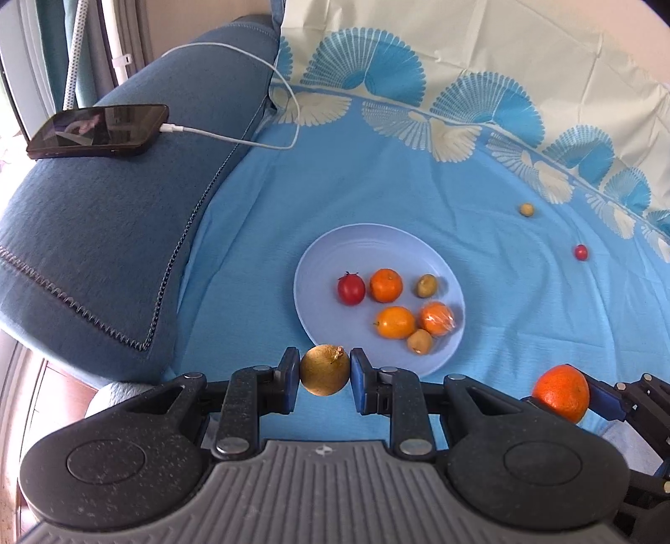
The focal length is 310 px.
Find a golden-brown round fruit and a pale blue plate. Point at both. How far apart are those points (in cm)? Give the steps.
Golden-brown round fruit: pixel (325, 369), depth: about 12.5 cm
Pale blue plate: pixel (335, 247), depth: about 36.5 cm
Difference in the image plane: about 7.6 cm
Depth difference = 36.5 - 12.5 = 24.0 cm
Straight-line distance = sqrt(difference in the image plane^2 + depth difference^2) = sqrt(7.6^2 + 24.0^2) = 25.2 cm
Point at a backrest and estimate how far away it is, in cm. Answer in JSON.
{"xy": [461, 50], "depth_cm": 46.7}
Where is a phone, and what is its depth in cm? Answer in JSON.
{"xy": [99, 131], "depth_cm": 21.4}
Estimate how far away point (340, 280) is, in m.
0.334
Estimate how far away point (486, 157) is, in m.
0.541
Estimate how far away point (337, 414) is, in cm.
28.1
